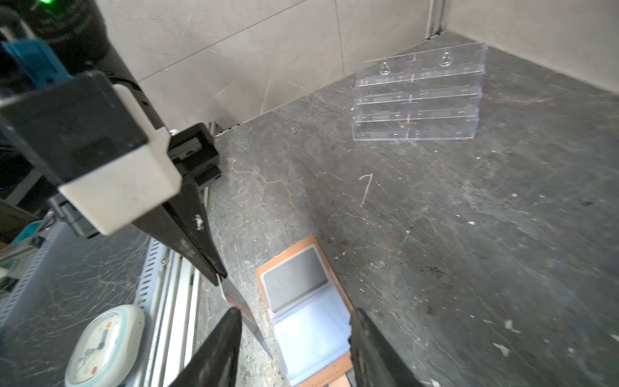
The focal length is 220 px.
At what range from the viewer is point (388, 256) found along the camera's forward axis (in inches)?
11.61

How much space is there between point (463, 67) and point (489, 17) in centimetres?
28.1

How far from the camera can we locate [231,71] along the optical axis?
630mm

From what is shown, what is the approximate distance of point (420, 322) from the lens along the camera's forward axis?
0.796ft

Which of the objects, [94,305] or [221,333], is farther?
[94,305]

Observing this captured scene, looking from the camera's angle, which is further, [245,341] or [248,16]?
[248,16]

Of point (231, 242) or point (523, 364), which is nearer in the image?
point (523, 364)

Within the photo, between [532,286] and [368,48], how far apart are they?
659 mm

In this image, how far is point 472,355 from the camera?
216mm

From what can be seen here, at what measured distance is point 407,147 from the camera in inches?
15.57

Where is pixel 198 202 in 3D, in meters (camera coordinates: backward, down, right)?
(-0.158, 0.007, -0.071)

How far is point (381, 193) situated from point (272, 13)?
1.710 ft

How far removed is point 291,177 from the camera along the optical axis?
44.5 cm

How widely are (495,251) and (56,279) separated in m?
0.813

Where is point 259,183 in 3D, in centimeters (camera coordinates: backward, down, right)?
(-46.4, -2.0, -8.0)

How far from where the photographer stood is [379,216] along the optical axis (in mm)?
334

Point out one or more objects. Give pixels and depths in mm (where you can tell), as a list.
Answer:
- round timer (104, 345): 310 mm
- clear acrylic rack (418, 100)

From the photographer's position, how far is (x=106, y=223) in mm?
78
